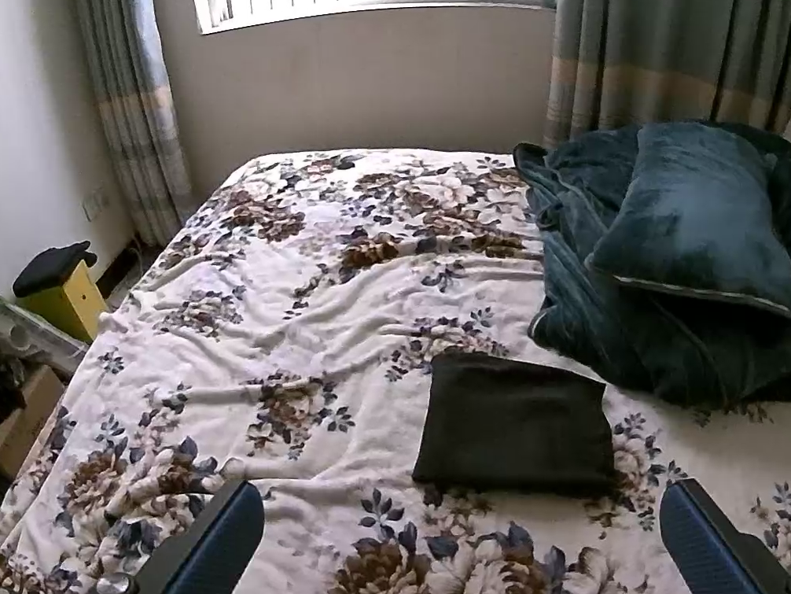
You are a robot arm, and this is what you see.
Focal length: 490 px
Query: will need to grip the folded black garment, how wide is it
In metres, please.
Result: about 0.299 meters
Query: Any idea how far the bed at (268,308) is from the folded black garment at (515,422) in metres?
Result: about 0.518 meters
